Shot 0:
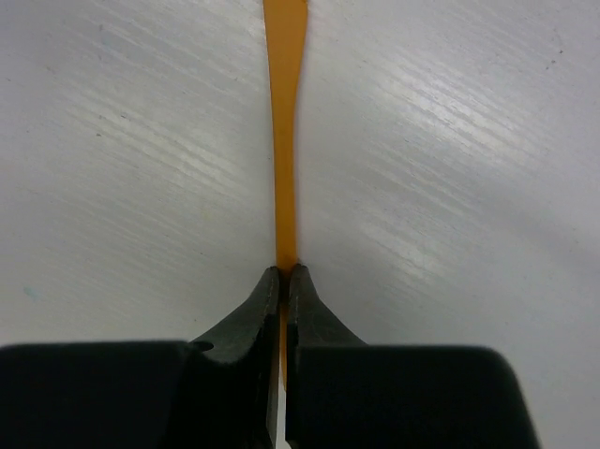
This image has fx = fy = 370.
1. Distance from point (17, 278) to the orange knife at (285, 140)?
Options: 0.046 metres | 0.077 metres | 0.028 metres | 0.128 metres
0.128 metres
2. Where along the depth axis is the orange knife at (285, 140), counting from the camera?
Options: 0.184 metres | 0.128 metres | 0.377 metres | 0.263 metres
0.128 metres
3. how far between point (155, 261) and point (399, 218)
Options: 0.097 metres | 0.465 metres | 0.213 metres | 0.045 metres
0.097 metres
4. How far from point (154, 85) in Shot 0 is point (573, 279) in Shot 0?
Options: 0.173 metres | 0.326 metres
0.173 metres
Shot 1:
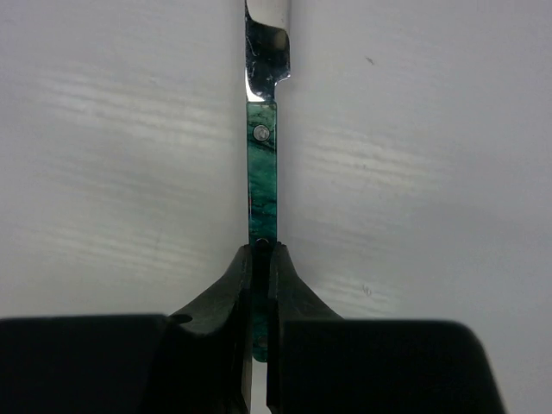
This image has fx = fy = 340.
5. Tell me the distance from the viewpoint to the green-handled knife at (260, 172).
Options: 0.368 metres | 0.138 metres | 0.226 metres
0.138 metres
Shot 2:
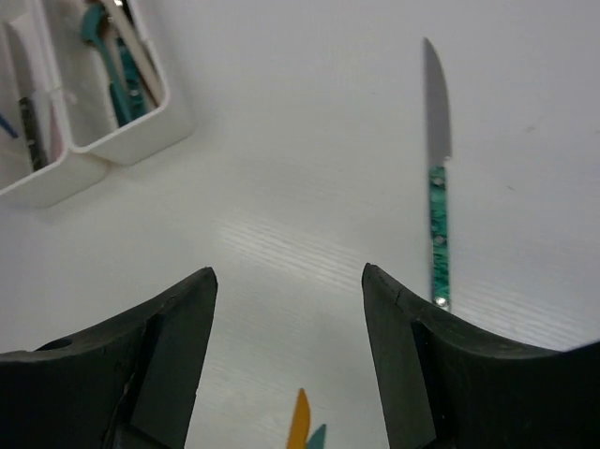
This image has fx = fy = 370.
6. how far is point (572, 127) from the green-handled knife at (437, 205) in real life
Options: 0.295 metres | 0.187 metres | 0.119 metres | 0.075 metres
0.119 metres
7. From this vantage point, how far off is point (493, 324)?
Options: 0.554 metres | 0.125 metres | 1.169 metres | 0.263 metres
0.263 metres
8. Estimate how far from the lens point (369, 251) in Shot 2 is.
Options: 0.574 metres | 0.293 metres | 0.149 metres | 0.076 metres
0.293 metres
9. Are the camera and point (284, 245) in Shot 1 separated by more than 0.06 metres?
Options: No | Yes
Yes
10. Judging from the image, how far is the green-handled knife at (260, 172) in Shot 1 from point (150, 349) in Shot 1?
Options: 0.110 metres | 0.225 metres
0.110 metres
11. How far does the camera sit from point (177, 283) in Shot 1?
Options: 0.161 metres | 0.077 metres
0.161 metres
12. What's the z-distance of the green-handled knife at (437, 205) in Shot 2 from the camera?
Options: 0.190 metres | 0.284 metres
0.284 metres
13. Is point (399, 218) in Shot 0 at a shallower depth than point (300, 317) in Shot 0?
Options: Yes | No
No
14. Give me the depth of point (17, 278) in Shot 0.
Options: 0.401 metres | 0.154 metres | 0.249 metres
0.154 metres
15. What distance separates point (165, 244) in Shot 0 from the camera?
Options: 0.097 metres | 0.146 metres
0.146 metres
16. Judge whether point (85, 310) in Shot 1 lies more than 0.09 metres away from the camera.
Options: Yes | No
Yes
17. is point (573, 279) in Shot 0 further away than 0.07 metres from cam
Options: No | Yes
Yes
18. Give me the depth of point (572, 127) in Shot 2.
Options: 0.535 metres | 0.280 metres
0.280 metres
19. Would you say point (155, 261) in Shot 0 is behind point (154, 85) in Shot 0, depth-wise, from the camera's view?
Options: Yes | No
Yes
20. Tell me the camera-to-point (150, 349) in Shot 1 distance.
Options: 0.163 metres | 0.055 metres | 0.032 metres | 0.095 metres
0.032 metres
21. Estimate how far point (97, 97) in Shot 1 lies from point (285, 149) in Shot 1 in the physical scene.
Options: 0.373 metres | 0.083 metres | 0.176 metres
0.083 metres
